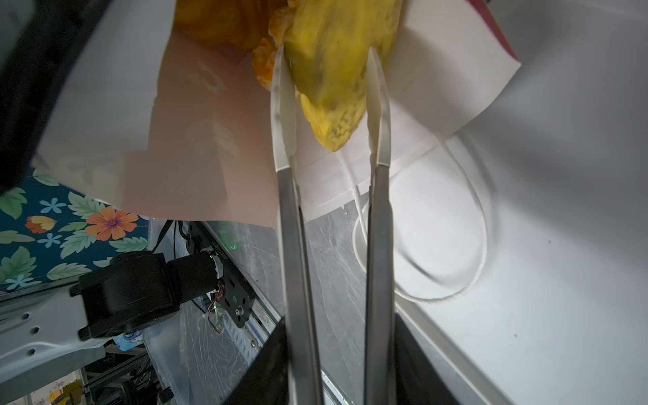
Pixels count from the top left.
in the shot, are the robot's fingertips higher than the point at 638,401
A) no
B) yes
B)
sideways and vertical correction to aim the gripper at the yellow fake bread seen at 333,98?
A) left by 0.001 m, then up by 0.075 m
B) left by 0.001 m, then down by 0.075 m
A)
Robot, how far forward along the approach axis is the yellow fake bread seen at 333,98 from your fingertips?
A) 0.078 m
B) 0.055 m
A)
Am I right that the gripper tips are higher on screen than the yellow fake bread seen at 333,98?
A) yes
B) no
B)
